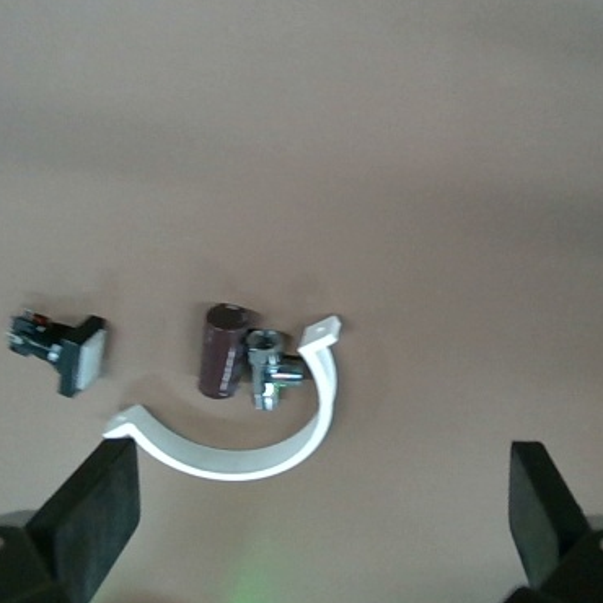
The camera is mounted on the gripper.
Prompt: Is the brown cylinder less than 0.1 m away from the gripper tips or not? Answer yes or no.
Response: no

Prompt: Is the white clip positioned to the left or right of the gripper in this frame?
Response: left

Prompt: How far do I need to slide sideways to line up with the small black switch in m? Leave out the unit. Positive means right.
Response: -0.190

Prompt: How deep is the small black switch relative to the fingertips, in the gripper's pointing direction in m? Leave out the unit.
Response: 0.256

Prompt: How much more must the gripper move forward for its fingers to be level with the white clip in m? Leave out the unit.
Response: 0.308

